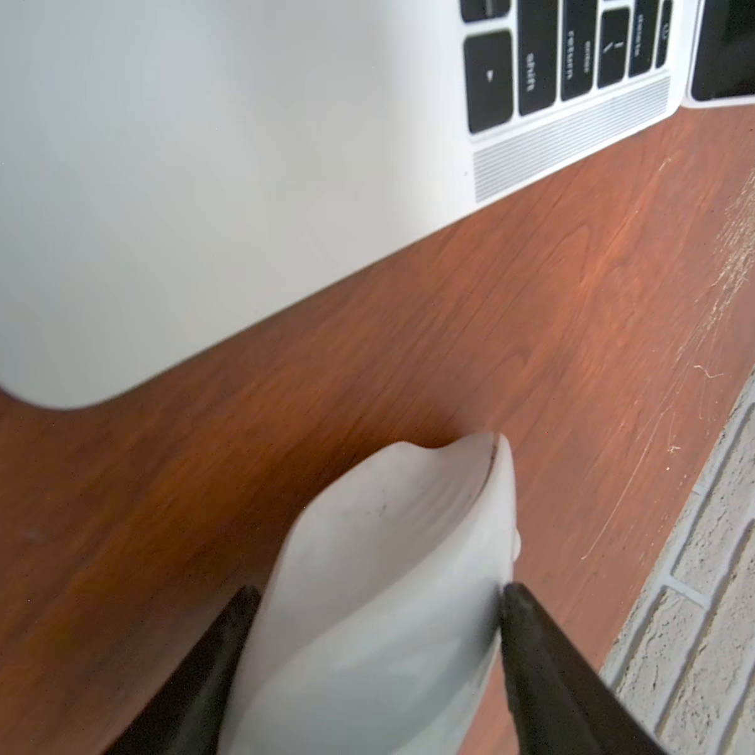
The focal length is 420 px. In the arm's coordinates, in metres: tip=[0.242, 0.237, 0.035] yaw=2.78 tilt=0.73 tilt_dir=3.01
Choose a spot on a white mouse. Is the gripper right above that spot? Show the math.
White mouse: pixel (392, 523)
Spot straight below the gripper: (390, 612)
Offset right in the image ≈ 0.000 m
Offset up in the image ≈ 0.022 m
Image right, in the arm's axes = (cos(yaw), sin(yaw)) = (cos(2.78), sin(2.78)) = (-0.935, 0.354)
Image up, in the arm's axes = (-sin(yaw), cos(yaw)) = (-0.354, -0.935)
Move = offset right * image right + offset up * image up = 0.000 * (-0.935, 0.354) + 0.022 * (-0.354, -0.935) = (-0.008, -0.021) m
New position = tip + move = (0.242, 0.237) + (-0.008, -0.021) = (0.234, 0.216) m
Length of the move = sqrt((-0.008)^2 + (-0.021)^2) = 0.022 m
Lined up (within 0.02 m)? 0.022 >= 0.02, so no
